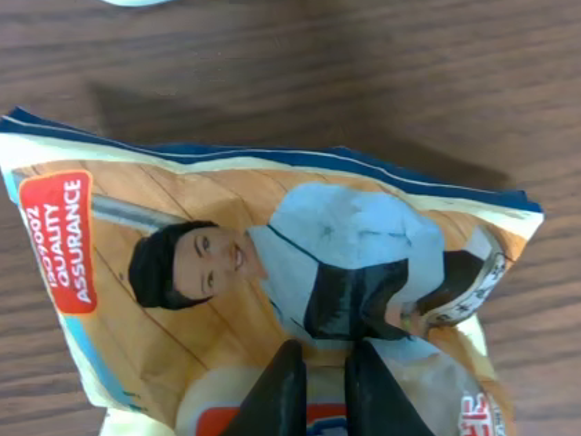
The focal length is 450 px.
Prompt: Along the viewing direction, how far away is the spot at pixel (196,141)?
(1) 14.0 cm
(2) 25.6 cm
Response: (1)

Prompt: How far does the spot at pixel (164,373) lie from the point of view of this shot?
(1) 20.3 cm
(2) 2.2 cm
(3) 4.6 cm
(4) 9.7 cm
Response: (4)

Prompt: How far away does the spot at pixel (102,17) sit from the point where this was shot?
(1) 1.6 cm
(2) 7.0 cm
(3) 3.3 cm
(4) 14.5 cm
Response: (4)

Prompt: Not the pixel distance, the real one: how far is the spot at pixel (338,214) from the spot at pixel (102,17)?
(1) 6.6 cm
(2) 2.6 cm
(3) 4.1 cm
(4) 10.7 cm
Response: (4)

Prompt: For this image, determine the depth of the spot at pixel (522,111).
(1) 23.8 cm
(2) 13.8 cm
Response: (2)

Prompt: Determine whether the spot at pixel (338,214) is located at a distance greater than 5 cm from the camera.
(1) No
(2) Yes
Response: (2)

